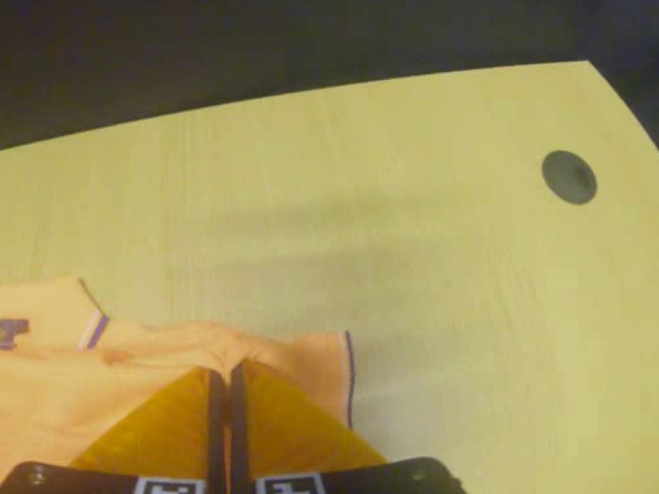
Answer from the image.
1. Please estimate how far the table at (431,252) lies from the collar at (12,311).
about 32.7 centimeters
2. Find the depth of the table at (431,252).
about 30.9 centimeters
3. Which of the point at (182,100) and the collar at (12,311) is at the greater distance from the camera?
the point at (182,100)
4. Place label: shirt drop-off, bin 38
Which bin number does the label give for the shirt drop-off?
The label gives bin 38.
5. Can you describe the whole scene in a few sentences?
A gripper with two yellow-orange fingers reaches in from the bottom of the view, over an orange garment with dark and white trim on its edges. The garment lies on a pale wood-grain table that has a dark round spot near its right corner. Beyond the table's edge, the background is dark.
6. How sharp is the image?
The image is somewhat soft and hazy.
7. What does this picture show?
It shows a two-fingered gripper at an orange collared shirt lying on a light wooden table.
